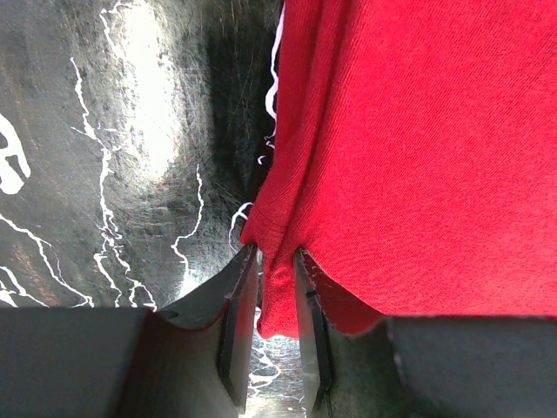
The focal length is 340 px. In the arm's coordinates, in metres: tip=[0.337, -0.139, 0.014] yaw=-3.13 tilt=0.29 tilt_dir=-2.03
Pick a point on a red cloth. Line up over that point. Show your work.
Red cloth: at (412, 178)
Spot straight below the gripper: (275, 256)
Gap right in the picture ≈ 0.049 m
Gap up in the picture ≈ 0.040 m
Picture right, in the arm's axes = (cos(yaw), sin(yaw)) = (cos(-3.13), sin(-3.13)) = (-1.000, -0.012)
Picture up, in the arm's axes = (-sin(yaw), cos(yaw)) = (0.012, -1.000)
Move = gap right · picture right + gap up · picture up = 0.049 · (-1.000, -0.012) + 0.040 · (0.012, -1.000) = (-0.049, -0.041) m
Goal = tip + move = (0.337, -0.139) + (-0.049, -0.041) = (0.288, -0.180) m
Distance to move = √((-0.049)² + (-0.041)²) = 0.064 m
Lined up already (within 0.02 m)? 0.064 ≥ 0.02, so no
